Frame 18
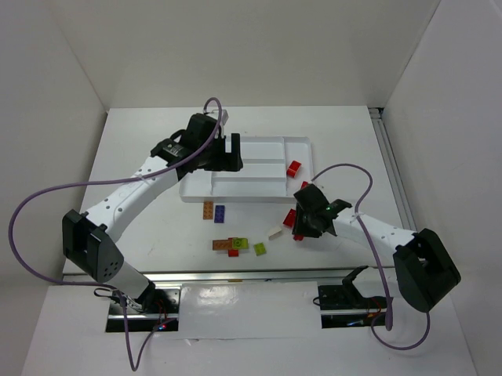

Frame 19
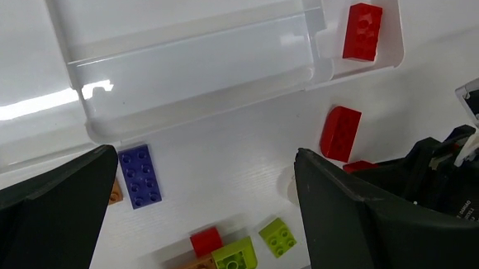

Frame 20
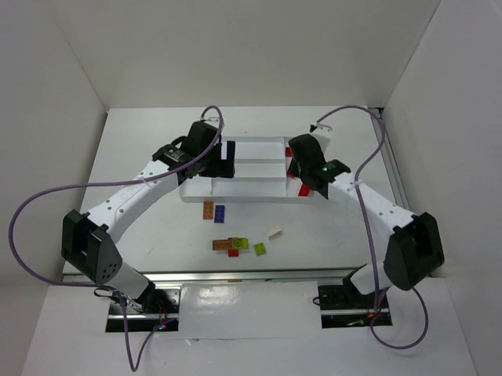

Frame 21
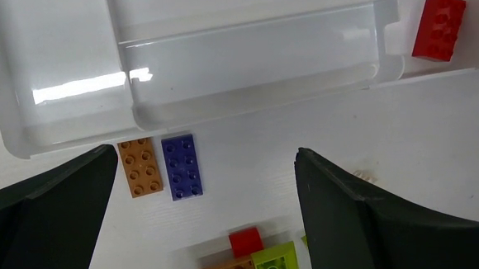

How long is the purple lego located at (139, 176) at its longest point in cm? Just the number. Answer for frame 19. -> 6.4
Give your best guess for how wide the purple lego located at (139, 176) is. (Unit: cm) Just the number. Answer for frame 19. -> 3.1
